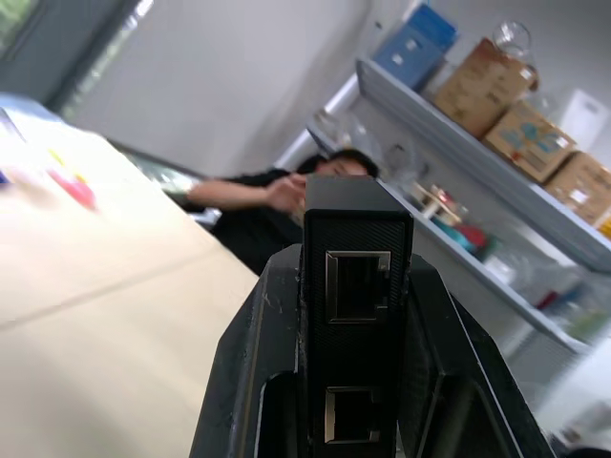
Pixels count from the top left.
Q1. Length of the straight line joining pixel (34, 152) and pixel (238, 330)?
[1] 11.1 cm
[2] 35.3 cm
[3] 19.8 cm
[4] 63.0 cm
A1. 4

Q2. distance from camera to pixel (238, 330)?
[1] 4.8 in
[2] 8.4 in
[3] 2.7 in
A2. 3

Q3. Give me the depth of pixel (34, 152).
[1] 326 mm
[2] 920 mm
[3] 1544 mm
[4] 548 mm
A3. 4

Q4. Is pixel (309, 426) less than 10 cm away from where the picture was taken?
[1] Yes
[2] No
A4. 1

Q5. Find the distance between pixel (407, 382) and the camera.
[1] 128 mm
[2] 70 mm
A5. 2

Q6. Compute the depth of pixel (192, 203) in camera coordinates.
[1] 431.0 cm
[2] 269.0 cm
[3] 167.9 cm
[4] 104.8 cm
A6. 4

